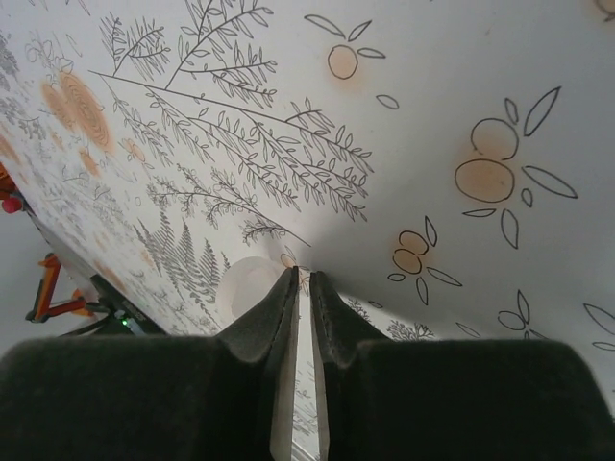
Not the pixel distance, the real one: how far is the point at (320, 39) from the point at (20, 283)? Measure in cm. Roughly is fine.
75
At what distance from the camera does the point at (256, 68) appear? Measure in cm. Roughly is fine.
11
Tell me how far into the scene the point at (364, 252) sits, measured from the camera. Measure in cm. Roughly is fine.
12
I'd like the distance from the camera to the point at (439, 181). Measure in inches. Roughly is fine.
4
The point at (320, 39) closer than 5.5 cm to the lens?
No
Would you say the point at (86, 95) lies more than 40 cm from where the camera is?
No
